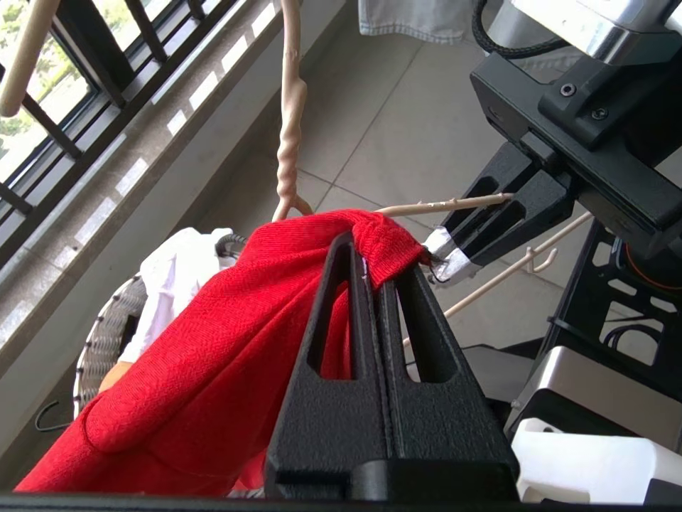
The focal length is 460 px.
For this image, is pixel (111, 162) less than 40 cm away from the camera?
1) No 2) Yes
1) No
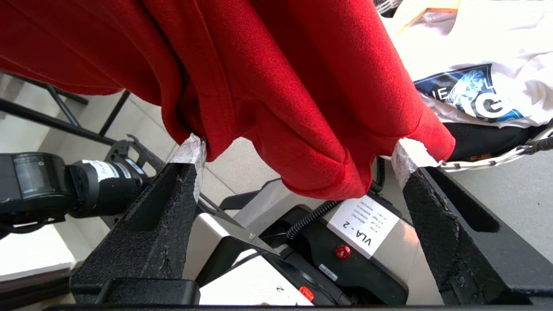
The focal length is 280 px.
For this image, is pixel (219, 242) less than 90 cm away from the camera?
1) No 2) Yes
2) Yes
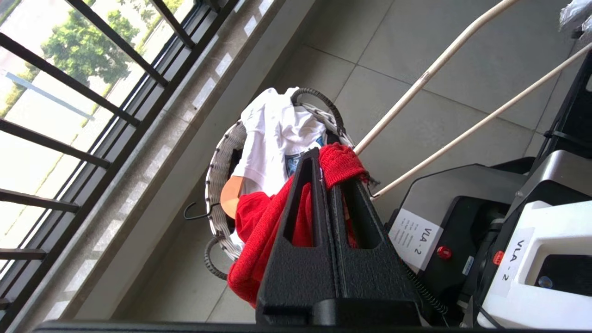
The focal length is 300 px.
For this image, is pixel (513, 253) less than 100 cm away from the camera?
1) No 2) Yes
2) Yes
